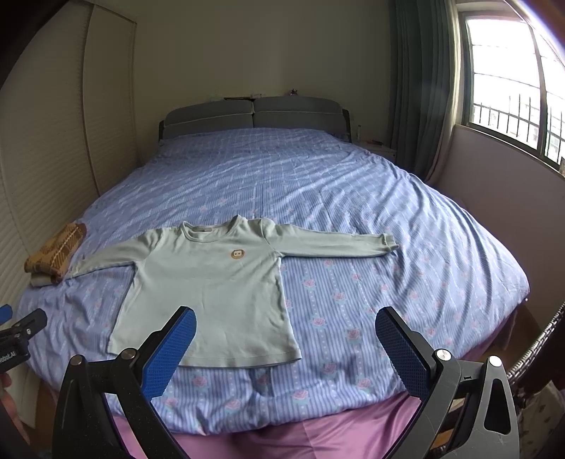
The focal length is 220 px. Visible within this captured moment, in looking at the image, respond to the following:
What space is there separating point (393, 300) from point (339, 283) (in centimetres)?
11.8

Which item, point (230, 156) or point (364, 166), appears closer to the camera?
point (364, 166)

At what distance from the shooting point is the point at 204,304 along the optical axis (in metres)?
0.371

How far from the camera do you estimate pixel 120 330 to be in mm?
295

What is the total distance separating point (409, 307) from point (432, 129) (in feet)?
5.977

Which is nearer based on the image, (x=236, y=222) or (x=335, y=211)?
(x=236, y=222)

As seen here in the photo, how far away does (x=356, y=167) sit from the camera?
103.7 centimetres

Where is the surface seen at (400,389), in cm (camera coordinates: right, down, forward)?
(18.3, 23.4, 25.3)

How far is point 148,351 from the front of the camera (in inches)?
2.62

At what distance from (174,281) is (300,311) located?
263 millimetres

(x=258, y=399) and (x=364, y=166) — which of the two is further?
(x=364, y=166)

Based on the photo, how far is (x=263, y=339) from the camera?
324 millimetres

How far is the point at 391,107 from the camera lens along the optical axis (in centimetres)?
193.9

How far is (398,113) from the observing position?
182.5cm

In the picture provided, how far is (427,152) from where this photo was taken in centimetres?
152.2

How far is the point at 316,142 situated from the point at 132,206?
4.252 ft

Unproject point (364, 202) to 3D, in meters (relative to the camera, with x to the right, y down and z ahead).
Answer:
(0.259, -0.135, 0.673)
